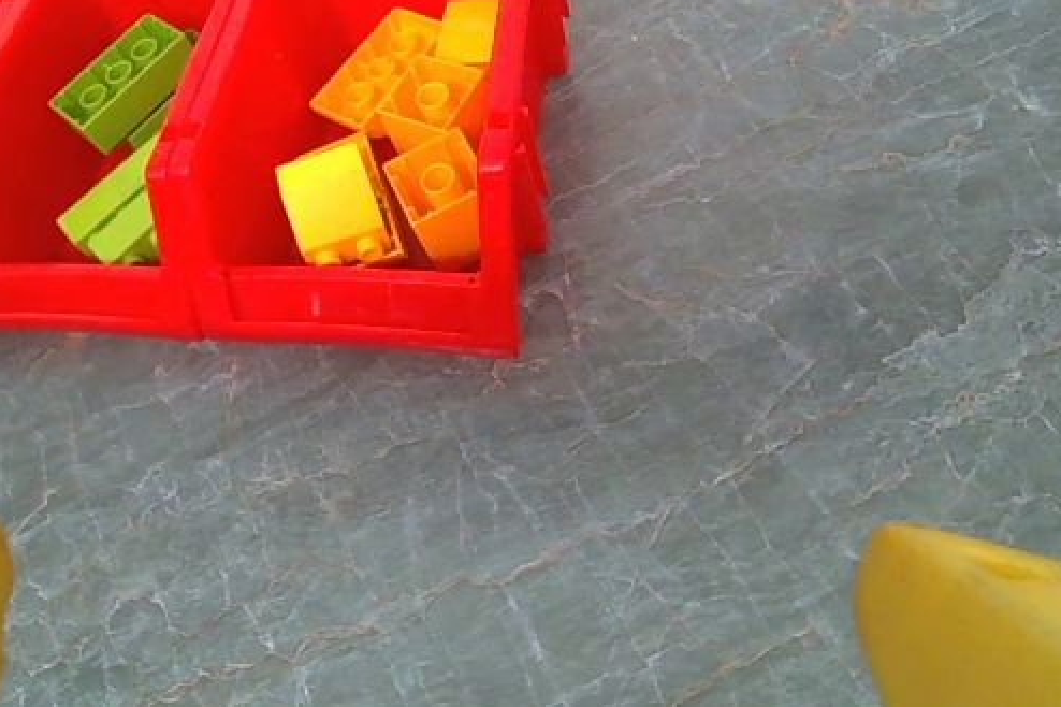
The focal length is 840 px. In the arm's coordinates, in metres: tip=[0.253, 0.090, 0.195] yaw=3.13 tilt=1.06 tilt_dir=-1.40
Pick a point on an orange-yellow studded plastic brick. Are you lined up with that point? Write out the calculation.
Orange-yellow studded plastic brick: at (432, 179)
Going straight down, the gripper lands at: (636, 699)
Offset right in the picture: about -0.047 m
Offset up in the picture: about 0.166 m
Picture right, in the arm's axes = (cos(yaw), sin(yaw)) = (cos(3.13), sin(3.13)) = (-1.000, 0.012)
Picture up, in the arm's axes = (-sin(yaw), cos(yaw)) = (-0.012, -1.000)
Move = offset right * picture right + offset up * picture up = -0.047 * (-1.000, 0.012) + 0.166 * (-0.012, -1.000) = (0.045, -0.167) m
New position = tip + move = (0.253, 0.090) + (0.045, -0.167) = (0.298, -0.077) m
Length of the move = sqrt(0.045^2 + (-0.167)^2) = 0.173 m
Lined up (within 0.02 m)? 0.173 >= 0.02, so no
